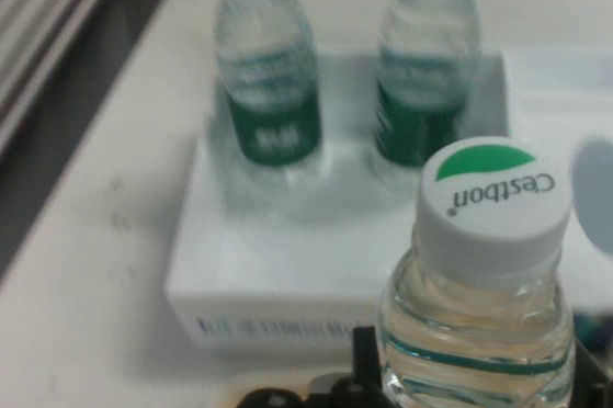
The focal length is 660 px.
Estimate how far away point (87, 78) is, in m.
0.833
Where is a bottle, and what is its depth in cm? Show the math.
Location: (430, 35)
Endpoints: (378, 81), (469, 88)
Apparent size = √((469 − 378)² + (88 − 81)²) = 91 px
Actual size ≈ 5.4 cm
Depth = focal length × actual size ÷ apparent size = 660 × 5.4 ÷ 91 = 39.2 cm
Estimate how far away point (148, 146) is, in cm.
51.8
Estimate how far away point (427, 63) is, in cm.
37.5
